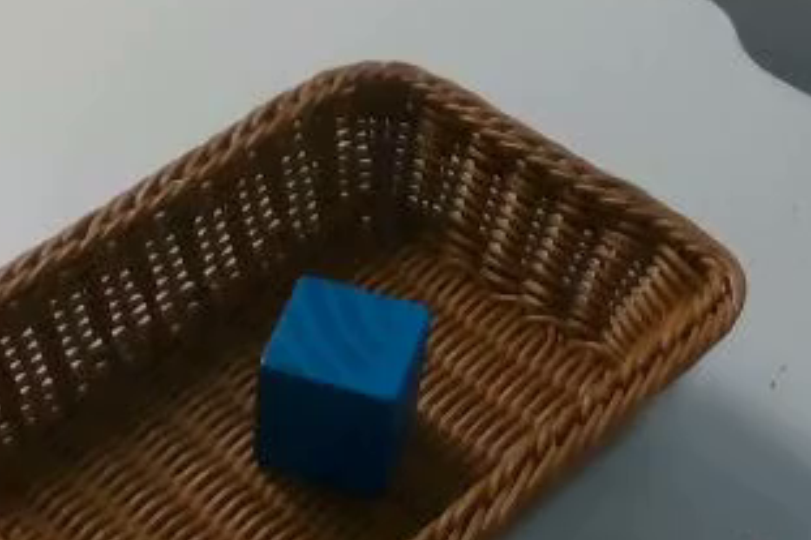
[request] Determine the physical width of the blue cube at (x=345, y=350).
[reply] I'd estimate 0.054 metres.
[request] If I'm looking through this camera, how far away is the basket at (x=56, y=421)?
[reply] The depth is 0.590 metres.
